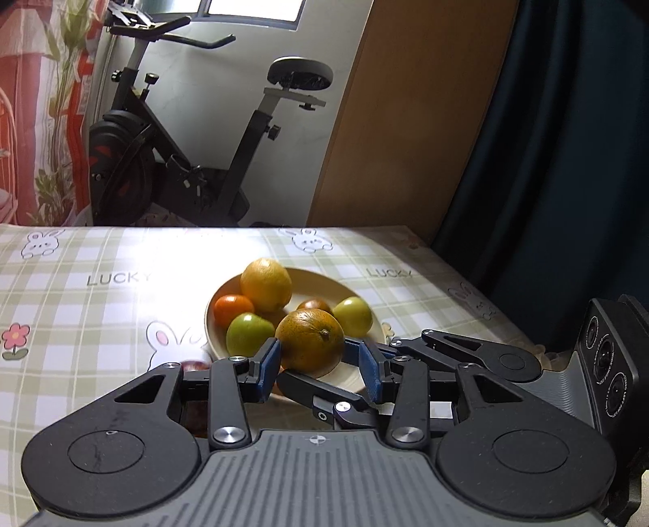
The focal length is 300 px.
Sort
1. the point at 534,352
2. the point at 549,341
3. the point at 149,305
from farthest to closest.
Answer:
the point at 549,341 > the point at 534,352 > the point at 149,305

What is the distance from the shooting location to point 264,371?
0.11 meters

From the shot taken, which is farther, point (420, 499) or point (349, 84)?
point (349, 84)

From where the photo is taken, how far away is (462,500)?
1.53 inches

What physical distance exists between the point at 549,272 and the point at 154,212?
52.60 inches

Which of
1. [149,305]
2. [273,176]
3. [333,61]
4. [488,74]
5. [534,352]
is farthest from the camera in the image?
[273,176]

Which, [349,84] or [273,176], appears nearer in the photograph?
[349,84]

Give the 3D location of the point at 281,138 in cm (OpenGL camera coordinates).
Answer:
(-15.5, 57.3, -118.5)

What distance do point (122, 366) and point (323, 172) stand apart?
556 millimetres

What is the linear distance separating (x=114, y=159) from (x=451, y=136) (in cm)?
114.7

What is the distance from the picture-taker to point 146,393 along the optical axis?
79 millimetres

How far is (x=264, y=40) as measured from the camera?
920 mm

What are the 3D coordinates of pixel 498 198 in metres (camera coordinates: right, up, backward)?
(0.383, 0.161, -0.550)

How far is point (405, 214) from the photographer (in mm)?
688

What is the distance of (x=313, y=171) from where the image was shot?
128.3 centimetres

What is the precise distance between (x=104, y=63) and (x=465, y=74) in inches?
57.31

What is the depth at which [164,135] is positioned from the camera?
0.89m

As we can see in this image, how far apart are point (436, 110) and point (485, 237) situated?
29.4 cm

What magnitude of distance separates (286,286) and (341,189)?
408 mm

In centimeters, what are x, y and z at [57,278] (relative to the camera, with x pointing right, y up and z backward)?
(-33.0, -0.6, -27.8)

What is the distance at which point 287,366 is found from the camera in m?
0.15

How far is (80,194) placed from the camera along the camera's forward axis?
82.9 centimetres
